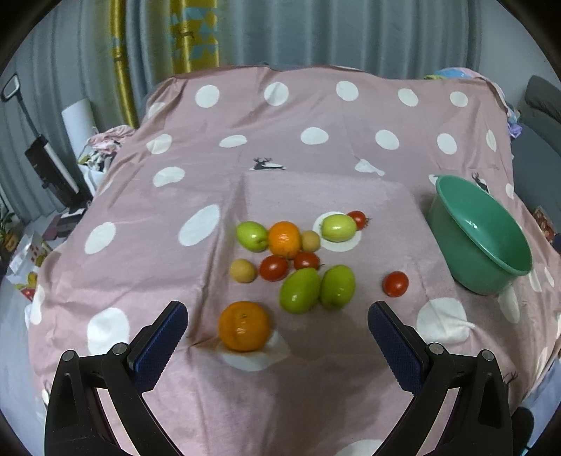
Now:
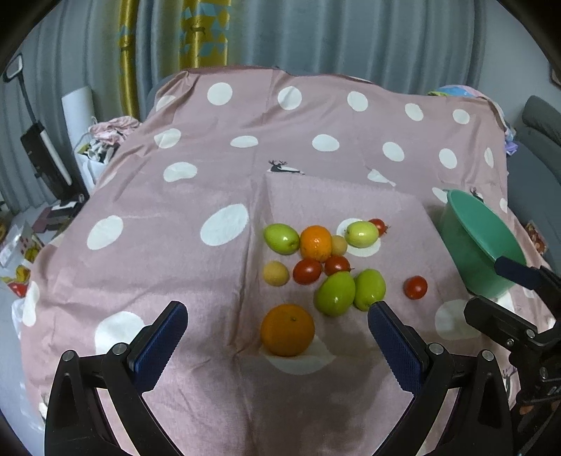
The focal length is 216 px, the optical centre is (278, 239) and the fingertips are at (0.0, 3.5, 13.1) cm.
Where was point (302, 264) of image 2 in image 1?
[267, 261]
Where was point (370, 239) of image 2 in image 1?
[346, 233]
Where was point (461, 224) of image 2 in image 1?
[449, 213]
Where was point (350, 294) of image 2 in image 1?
[313, 291]
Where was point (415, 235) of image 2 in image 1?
[399, 227]
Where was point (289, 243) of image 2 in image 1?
[257, 240]
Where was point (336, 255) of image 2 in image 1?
[305, 251]
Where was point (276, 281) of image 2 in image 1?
[241, 278]
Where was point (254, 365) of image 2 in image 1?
[210, 358]
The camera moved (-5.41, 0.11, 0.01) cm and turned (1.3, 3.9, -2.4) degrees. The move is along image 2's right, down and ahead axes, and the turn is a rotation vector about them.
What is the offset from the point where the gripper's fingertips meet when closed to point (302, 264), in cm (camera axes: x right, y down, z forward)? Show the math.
Same point in image 1: (267, 261)
Lens distortion: small
Without the rotation = (267, 261) rotated by (-1.3, -3.9, 2.4) degrees = (251, 265)
Disparity in x = 251 - 302 = -51 px
Pixels from centre = 251 - 278 = -27 px
Depth = (focal length · move right - pixels from centre · move ahead) / disparity = (216 · (-5.41) - (-27) · 0.01) / (-51) = (-1168.56 - (-0.27)) / (-51) = -1168.29 / (-51) = 22.9 cm
Right of the camera = (x - centre x) · depth / focal length = (302 - 278) · 22.9 / 216 = 2.5 cm
Down from the camera = (y - centre y) · depth / focal length = (264 - 239) · 22.9 / 216 = 2.7 cm
From the fingertips = (right, down, depth) - fingertips = (2.5, 2.7, 22.9) - (0.0, 3.5, 13.1) = (2.5, -0.8, 9.8) cm
Between the fingers? no
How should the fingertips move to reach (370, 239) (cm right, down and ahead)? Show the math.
Same point in image 1: (346, 233)
Lens distortion: too large to triangulate
Depth by eye ≈ 26.5 cm
Right of the camera ≈ 12.2 cm
Down from the camera ≈ 0.0 cm
From the fingertips = (right, down, depth) - fingertips = (12.2, 0.0, 26.5) - (0.0, 3.5, 13.1) = (12.2, -3.5, 13.4) cm
Between the fingers? no
